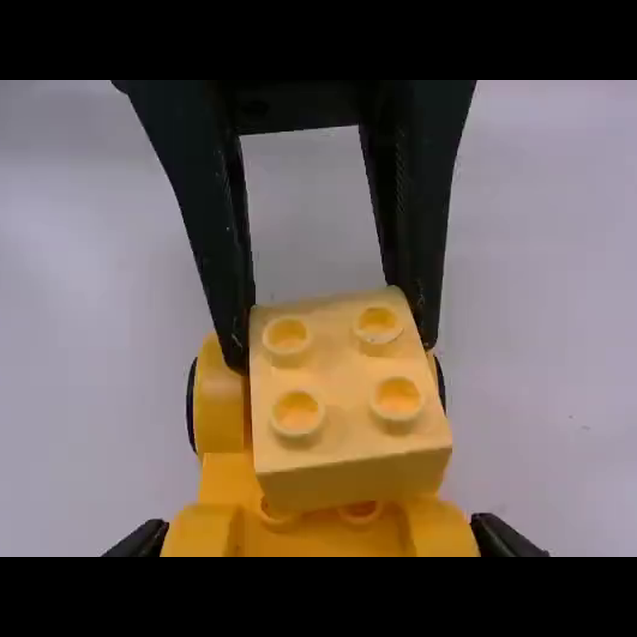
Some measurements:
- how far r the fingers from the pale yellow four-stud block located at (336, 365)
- Estimated at 3.7 cm.
